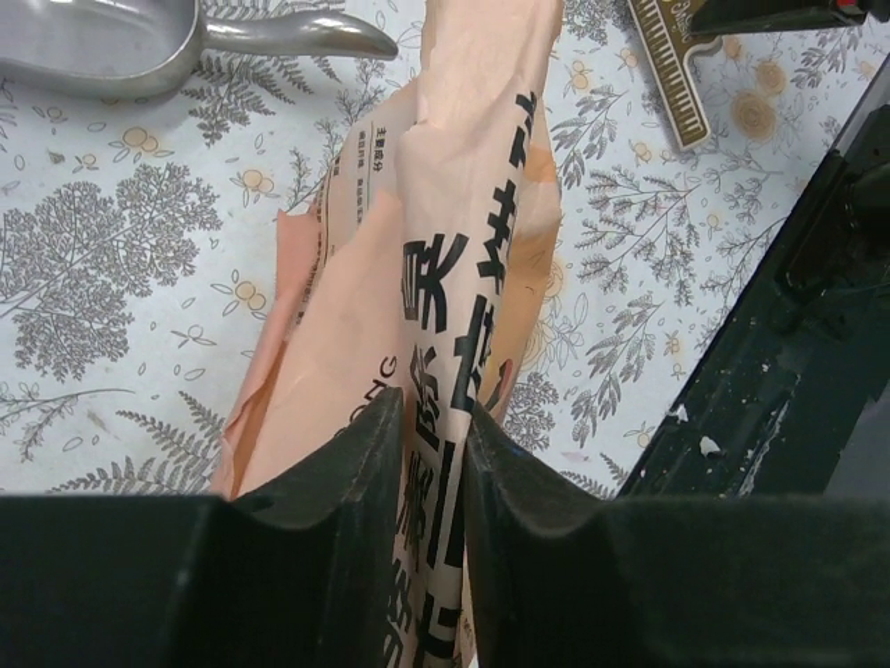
<question>Which side of the scoop at (128, 49), right or left in the camera view, faces away from the small gold comb at (669, 63)?</question>
<answer>left</answer>
<question>After turning the image 90 degrees clockwise, is the small gold comb at (669, 63) below or above the scoop at (128, 49)?</question>
<answer>below</answer>
